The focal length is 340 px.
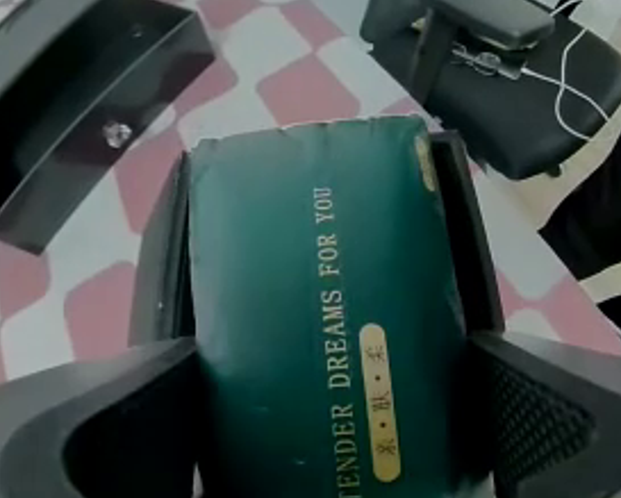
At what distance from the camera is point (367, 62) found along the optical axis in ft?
0.865

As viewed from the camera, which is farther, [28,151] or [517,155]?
[517,155]

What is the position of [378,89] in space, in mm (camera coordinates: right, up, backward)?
(55, 128, -253)

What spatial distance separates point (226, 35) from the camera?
0.972ft

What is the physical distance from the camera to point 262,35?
0.950 feet

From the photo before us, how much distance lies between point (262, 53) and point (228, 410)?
29.2 cm

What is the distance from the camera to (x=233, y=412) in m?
0.096

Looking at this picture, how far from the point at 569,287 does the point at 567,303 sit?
0.011m

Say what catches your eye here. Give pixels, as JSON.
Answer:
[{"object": "black container", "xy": [64, 123]}]

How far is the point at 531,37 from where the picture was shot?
28.8 centimetres

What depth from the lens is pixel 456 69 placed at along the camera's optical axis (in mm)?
601

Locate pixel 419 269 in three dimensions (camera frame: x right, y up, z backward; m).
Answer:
(0.029, -0.006, -0.090)

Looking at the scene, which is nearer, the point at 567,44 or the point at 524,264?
the point at 524,264

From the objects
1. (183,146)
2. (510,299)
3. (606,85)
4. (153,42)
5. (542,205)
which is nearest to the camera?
(510,299)

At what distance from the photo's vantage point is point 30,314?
237 mm

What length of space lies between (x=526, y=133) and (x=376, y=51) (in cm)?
39.0

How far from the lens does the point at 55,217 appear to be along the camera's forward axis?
0.799ft

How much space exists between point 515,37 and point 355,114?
0.228 meters
